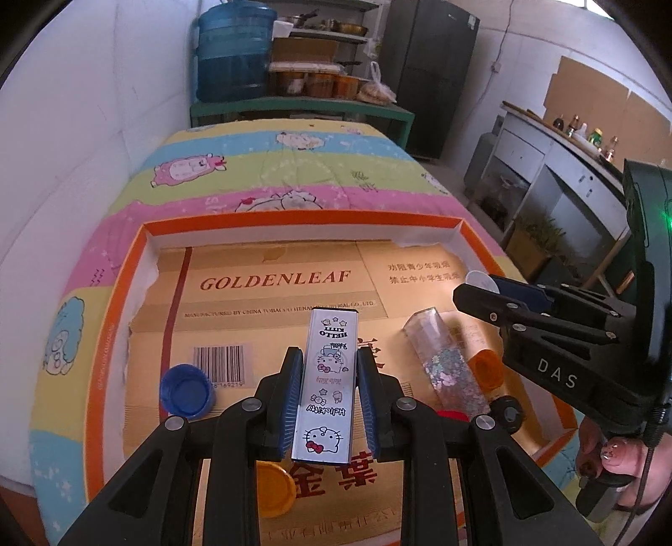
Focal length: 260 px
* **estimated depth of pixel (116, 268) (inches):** 6.9
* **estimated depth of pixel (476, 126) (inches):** 61.7
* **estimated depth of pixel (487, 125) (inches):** 57.6
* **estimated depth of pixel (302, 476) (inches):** 4.3
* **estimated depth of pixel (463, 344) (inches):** 6.8
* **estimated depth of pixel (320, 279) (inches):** 7.7
